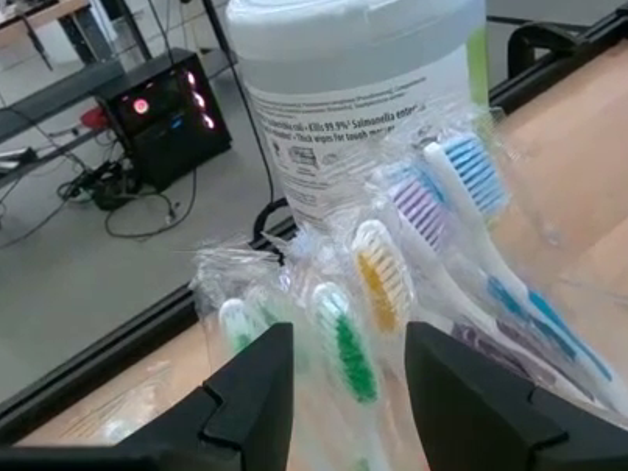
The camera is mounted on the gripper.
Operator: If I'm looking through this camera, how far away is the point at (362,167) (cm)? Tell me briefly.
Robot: The distance between the lens and the point at (362,167) is 20.3 centimeters.
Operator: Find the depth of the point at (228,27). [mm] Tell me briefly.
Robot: In camera coordinates, the point at (228,27) has a depth of 202 millimeters.
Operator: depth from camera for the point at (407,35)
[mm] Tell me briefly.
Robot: The estimated depth of the point at (407,35) from the camera is 175 millimeters.
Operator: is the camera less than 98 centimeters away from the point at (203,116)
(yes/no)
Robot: no
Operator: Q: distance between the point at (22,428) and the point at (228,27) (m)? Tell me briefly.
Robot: The point at (22,428) and the point at (228,27) are 0.308 meters apart.
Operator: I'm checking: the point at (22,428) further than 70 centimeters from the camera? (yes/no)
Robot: no
